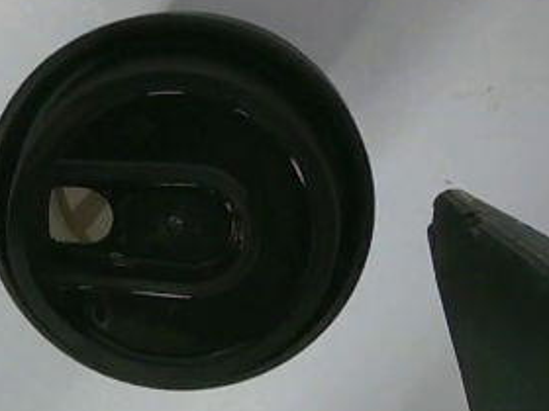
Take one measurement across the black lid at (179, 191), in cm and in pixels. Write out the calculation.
True size ≈ 8.4 cm
Endpoints: (155, 14), (207, 386)
Apparent size = sqrt((207 - 155)^2 + (386 - 14)^2) = 376 px
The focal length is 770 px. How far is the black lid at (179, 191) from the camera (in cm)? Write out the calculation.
Distance from the camera = focal length * true size / apparent size = 770 * 8.4 / 376 = 17.2 cm
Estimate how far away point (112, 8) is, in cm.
25.8
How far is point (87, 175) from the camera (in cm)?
16.1
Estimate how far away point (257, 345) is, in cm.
16.9
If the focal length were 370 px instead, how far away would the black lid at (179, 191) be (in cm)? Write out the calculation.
Distance from the camera = focal length * true size / apparent size = 370 * 8.4 / 376 = 8.3 cm
